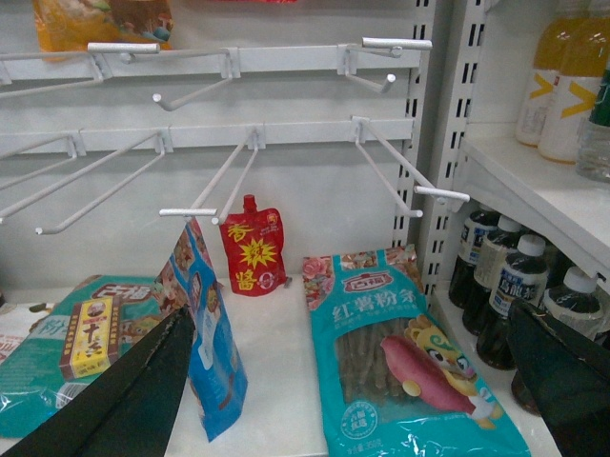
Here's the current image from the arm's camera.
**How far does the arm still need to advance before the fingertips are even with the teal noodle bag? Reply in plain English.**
The teal noodle bag: 10 inches.

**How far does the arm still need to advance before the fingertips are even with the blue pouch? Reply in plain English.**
The blue pouch: 9 inches.

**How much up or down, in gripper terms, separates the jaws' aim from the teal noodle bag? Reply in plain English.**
Looks like 11 inches down.

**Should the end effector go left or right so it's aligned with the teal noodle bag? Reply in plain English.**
From what I can see, right.

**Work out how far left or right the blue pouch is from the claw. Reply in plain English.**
I'd say 5 inches left.

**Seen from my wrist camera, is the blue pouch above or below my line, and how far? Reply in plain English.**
A correction of 9 inches down.

